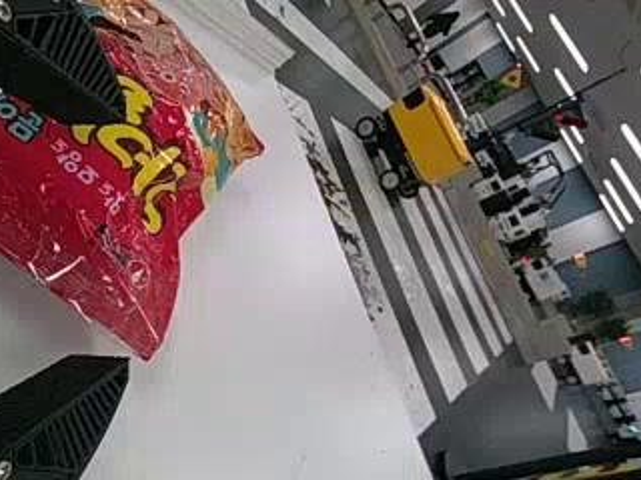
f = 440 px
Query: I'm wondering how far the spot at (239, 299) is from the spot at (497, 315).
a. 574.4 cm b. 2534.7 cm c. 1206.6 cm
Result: a
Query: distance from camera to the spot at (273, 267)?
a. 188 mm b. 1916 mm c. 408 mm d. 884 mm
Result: c
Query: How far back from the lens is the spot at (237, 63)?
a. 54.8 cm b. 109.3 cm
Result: a
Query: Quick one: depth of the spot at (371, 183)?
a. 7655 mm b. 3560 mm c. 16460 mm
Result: b
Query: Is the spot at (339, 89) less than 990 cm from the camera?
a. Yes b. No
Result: a
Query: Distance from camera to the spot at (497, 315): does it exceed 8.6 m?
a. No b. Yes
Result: a
